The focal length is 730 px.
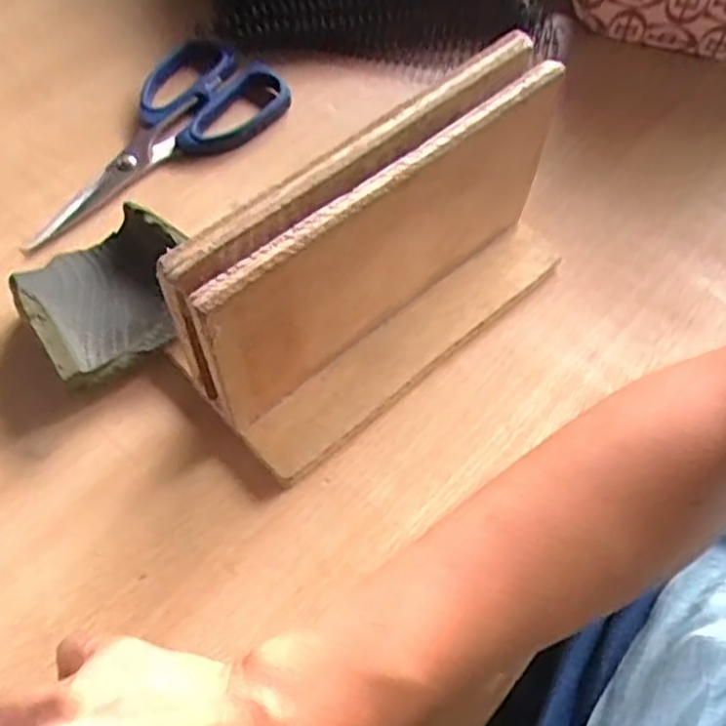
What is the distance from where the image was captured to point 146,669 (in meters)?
0.238

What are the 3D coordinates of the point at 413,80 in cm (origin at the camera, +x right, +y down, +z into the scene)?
(3.2, -18.1, 46.7)

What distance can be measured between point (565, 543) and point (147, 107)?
1.129ft

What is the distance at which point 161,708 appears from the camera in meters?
0.229

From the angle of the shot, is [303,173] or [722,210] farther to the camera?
[722,210]

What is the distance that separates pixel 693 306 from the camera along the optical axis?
1.288ft

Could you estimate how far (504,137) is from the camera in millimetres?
319

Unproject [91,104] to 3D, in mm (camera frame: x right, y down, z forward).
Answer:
(-165, -156, 441)

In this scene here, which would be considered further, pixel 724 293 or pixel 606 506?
pixel 724 293

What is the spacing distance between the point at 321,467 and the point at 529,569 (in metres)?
0.120

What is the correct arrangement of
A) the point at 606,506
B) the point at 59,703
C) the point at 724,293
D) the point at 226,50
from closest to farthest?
the point at 59,703 → the point at 606,506 → the point at 724,293 → the point at 226,50

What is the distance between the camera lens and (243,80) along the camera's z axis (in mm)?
437

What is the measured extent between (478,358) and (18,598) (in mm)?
235

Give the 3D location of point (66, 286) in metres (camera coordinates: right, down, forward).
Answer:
(-0.144, -0.037, 0.354)

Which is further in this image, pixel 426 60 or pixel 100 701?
pixel 426 60

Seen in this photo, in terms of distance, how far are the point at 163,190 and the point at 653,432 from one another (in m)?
0.290

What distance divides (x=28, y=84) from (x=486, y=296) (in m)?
0.315

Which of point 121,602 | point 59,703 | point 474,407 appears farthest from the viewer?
point 474,407

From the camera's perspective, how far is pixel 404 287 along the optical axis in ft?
1.148

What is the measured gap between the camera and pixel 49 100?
17.60 inches

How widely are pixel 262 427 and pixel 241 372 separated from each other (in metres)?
0.047

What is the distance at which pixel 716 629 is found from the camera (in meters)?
0.373

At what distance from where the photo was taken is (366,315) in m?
0.337
